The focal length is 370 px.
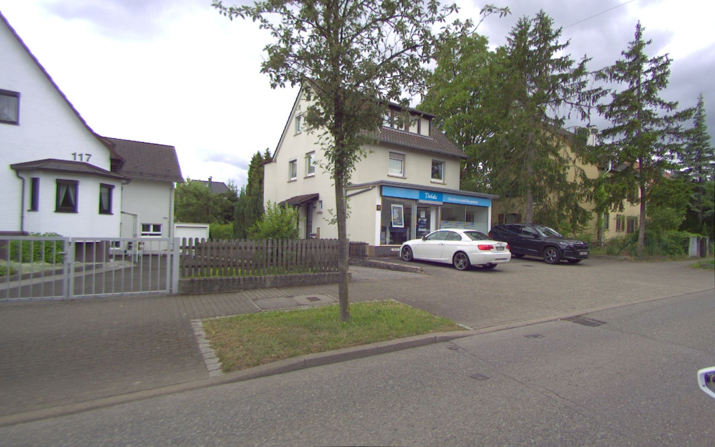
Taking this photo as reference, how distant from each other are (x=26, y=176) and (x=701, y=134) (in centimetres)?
3968

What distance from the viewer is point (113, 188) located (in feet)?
50.6

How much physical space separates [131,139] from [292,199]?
76.6 feet

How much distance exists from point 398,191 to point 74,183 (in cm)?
1291

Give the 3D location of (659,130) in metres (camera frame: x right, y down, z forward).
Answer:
(15.95, -4.90, 19.55)

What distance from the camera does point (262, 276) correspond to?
27.7 ft

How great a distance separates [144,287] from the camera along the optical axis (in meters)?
8.51

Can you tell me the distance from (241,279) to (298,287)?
128cm

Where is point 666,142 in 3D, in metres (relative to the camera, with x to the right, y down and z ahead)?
(15.89, -4.20, 19.06)

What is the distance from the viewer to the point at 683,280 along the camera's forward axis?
1166cm

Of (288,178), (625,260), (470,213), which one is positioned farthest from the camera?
(288,178)

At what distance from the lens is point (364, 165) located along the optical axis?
1869cm

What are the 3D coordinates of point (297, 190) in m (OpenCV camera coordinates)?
(-3.73, -2.04, 21.86)

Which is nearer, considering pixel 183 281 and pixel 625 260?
pixel 183 281

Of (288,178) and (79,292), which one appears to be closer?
(79,292)

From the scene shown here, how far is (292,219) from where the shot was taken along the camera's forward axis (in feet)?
38.0

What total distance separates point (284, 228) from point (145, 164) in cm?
2662

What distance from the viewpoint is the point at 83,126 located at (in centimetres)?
1440

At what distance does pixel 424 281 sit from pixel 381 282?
124 cm

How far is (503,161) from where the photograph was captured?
71.2ft

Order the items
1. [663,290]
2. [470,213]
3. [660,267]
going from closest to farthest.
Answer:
[663,290]
[660,267]
[470,213]

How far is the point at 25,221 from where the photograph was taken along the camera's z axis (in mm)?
13425

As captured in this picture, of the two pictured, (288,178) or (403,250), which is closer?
(403,250)
